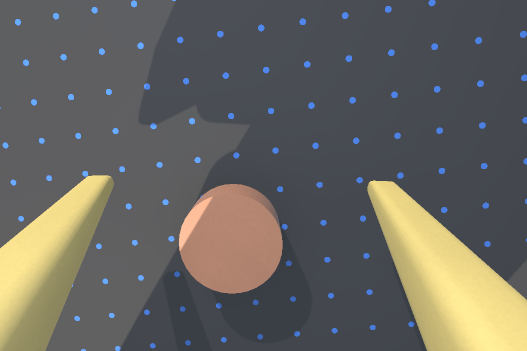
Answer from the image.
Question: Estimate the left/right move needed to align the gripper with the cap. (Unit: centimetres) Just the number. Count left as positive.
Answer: 0.3

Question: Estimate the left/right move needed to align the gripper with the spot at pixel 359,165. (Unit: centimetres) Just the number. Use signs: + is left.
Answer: -4.5

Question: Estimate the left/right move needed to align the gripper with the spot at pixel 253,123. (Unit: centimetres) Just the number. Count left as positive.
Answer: -0.5

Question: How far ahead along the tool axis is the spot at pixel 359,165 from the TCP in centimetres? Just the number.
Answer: 1.9

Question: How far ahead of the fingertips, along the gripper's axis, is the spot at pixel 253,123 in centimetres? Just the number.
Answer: 2.8

